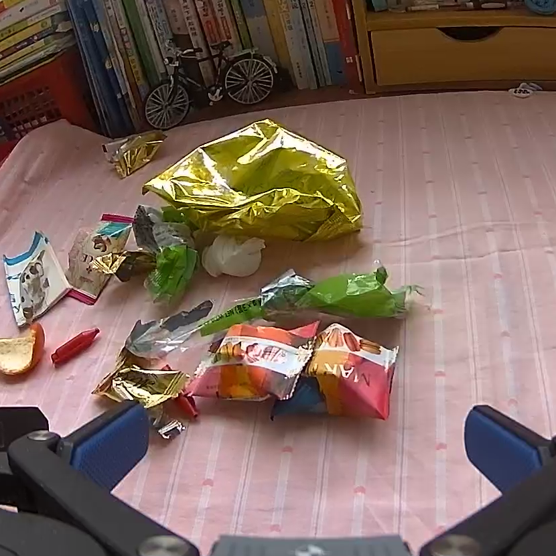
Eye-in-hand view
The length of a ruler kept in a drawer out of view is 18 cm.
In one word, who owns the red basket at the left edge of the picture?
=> Unknown
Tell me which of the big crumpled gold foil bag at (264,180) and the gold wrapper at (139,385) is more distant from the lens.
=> big crumpled gold foil bag
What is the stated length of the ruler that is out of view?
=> 18 cm
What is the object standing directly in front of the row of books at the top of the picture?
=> It is a small black model bicycle.
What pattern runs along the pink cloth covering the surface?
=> Pale stripes
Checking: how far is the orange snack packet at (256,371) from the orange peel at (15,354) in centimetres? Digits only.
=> 23.1
